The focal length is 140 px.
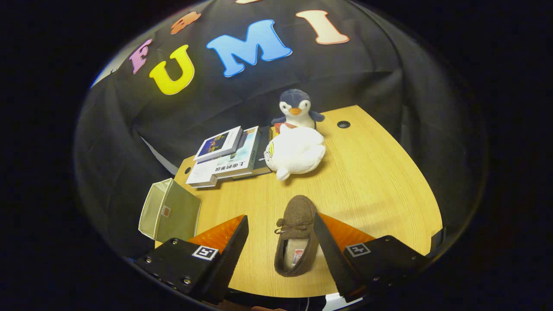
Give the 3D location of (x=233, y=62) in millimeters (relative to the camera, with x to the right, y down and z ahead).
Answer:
(-224, -538, 485)

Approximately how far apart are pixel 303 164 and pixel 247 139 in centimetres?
29.3

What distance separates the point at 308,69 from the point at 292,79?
3.76 inches

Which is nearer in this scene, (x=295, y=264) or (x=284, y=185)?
(x=295, y=264)

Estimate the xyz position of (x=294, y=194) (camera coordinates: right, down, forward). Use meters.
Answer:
(0.040, 0.111, 0.401)

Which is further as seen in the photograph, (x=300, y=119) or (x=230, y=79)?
(x=230, y=79)

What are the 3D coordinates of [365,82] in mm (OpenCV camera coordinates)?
(405, -432, 488)

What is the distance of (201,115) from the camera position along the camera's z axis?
0.696 metres

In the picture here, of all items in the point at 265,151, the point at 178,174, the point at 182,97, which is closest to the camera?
the point at 265,151

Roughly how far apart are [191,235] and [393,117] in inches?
44.49

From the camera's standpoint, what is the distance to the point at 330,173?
1.340 feet

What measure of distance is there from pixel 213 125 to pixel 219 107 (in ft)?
0.455

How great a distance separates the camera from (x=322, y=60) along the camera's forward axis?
46.4 centimetres

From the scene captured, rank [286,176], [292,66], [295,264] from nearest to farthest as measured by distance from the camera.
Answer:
[295,264] → [286,176] → [292,66]

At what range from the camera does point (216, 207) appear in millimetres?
459

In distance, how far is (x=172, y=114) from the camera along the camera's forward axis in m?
0.664

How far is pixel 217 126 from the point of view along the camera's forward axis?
762 mm

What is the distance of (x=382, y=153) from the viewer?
1.252ft

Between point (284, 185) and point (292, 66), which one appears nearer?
point (284, 185)

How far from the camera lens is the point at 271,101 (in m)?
0.662

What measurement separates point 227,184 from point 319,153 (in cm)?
37.6

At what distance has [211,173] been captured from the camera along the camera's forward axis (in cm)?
48.8

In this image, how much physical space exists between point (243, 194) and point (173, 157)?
91.8 centimetres
